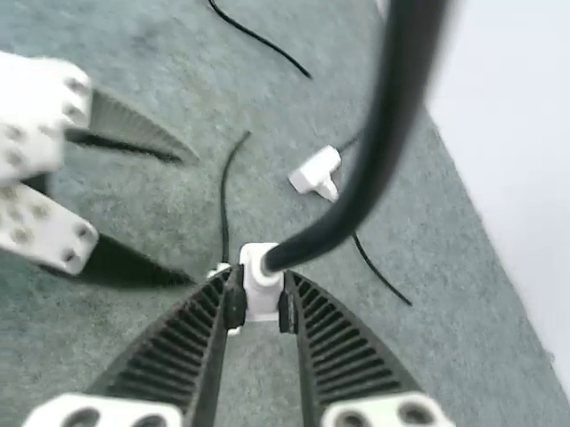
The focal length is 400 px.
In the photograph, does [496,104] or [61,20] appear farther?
[496,104]

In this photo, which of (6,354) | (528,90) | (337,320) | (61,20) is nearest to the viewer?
(337,320)

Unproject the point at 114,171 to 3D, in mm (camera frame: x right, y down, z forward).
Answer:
(-144, -35, 324)

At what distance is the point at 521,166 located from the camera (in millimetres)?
430

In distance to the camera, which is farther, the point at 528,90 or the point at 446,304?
the point at 446,304

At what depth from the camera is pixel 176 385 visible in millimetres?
80

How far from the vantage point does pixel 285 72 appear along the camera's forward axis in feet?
1.358

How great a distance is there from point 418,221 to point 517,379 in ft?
0.708

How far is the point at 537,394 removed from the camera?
1.538 feet

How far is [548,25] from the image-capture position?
358mm

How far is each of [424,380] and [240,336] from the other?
20.0 cm

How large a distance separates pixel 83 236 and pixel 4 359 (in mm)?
186

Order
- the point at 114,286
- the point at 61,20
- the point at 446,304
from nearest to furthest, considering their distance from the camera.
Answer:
the point at 114,286 → the point at 61,20 → the point at 446,304

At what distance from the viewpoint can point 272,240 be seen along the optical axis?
1.209 feet

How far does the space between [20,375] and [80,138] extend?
20.3cm

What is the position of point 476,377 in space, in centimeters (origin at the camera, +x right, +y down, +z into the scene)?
(19.8, 17.6, 43.6)

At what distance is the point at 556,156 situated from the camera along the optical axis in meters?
0.398

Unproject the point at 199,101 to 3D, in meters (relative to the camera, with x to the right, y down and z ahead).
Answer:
(-0.086, -0.103, 0.367)

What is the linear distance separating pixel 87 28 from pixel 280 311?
33.1cm

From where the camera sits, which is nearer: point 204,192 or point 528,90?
point 204,192

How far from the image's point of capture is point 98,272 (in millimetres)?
160

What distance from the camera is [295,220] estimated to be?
38.3 centimetres

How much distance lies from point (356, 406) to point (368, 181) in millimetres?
44
